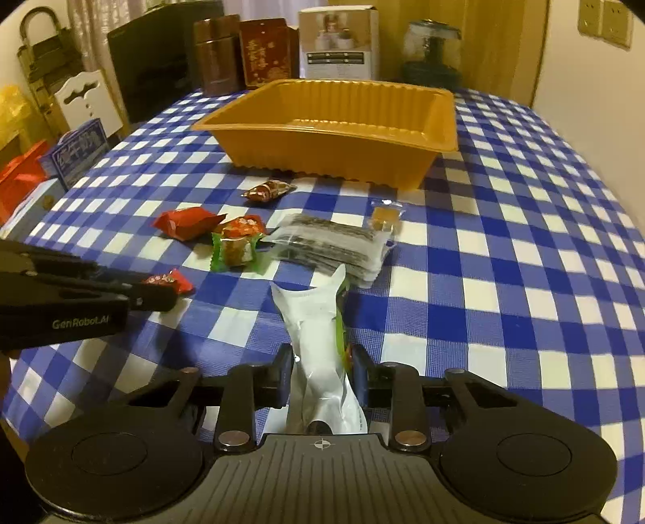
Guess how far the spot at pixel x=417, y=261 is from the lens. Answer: 221 millimeters
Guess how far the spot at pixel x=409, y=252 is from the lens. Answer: 227 millimeters
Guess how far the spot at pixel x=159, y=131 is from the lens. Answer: 451 millimeters
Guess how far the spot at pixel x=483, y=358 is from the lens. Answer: 166 millimeters
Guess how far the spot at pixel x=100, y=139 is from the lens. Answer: 706 millimeters
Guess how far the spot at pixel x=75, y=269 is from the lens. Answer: 158 millimeters
